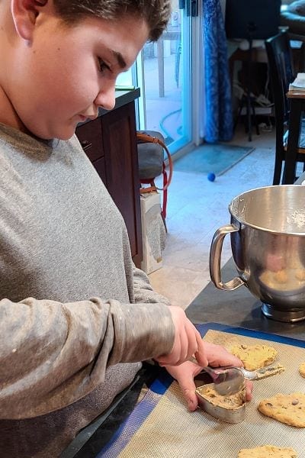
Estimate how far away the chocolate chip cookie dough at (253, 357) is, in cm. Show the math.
Opposite edges: (231, 353), (277, 352)
Real span ≈ 7.1 cm
Apparent span = √((277 − 231)² + (353 − 352)²) = 46 px
Focal length ≈ 530 px
Depth = focal length × real span ÷ apparent span = 530 × 7.1 ÷ 46 = 81.8 cm
